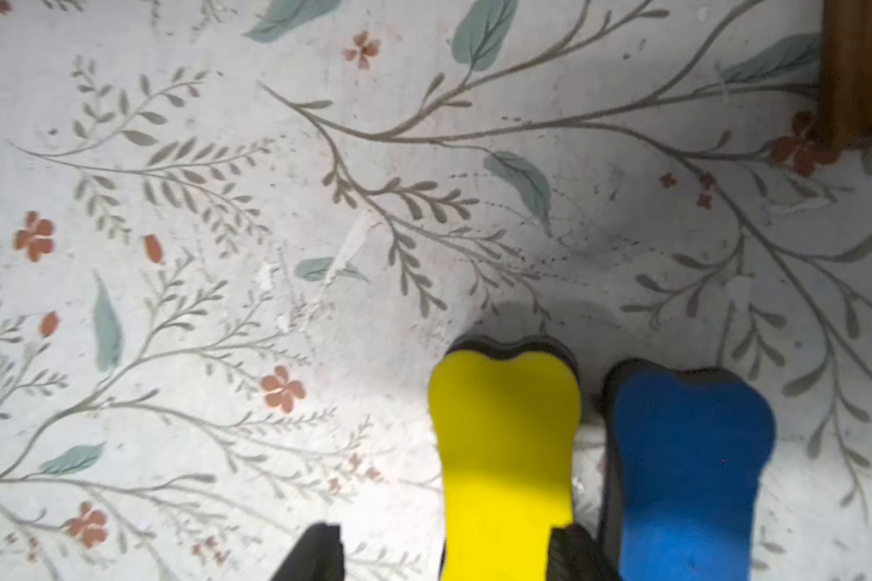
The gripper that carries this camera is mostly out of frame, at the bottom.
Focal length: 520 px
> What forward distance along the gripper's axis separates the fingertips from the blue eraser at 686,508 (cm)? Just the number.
2.4
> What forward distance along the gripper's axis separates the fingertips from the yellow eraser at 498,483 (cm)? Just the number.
3.3
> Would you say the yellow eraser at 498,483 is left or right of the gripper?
right
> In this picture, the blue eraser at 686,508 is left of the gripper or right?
right
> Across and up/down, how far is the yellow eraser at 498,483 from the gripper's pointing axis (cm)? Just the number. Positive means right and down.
1.2, 2.1
